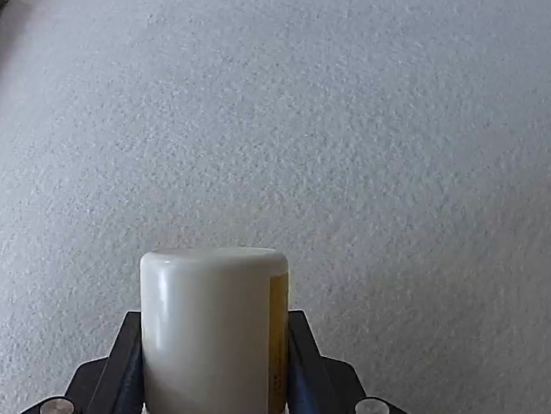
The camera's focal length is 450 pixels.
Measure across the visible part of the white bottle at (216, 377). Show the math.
Real span: about 3.1 cm
Opposite edges: (145, 380), (286, 376)
Apparent span = sqrt((286 - 145)^2 + (380 - 376)^2) = 141 px
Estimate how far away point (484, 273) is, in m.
0.13
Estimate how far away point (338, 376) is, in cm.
8.8
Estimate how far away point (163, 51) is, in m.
0.22
